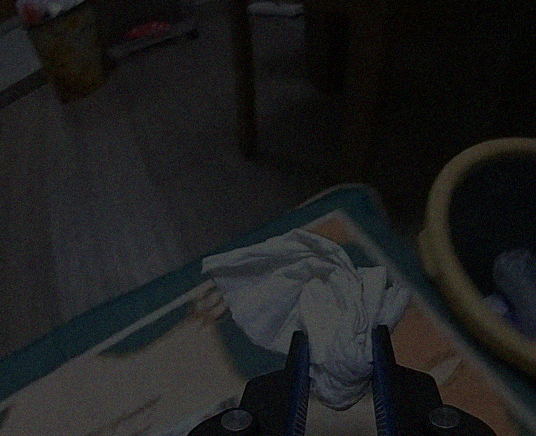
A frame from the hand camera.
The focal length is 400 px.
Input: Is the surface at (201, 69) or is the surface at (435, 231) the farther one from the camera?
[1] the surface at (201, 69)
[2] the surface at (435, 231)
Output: [1] the surface at (201, 69)
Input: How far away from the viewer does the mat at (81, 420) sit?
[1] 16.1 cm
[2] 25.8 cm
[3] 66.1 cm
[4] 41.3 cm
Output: [2] 25.8 cm
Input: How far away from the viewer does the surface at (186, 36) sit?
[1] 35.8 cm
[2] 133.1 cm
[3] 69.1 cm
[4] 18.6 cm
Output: [2] 133.1 cm
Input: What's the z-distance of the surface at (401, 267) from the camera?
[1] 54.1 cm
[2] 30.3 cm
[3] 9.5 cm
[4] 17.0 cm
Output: [2] 30.3 cm
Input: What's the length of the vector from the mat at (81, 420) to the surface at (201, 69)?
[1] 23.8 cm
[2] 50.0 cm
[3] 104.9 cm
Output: [3] 104.9 cm
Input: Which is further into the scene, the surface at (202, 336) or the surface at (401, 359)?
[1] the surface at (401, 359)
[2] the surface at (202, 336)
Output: [2] the surface at (202, 336)
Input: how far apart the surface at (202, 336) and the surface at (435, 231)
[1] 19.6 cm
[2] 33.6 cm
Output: [1] 19.6 cm
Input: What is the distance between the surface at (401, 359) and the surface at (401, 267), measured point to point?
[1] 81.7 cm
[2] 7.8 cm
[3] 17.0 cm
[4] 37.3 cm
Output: [2] 7.8 cm
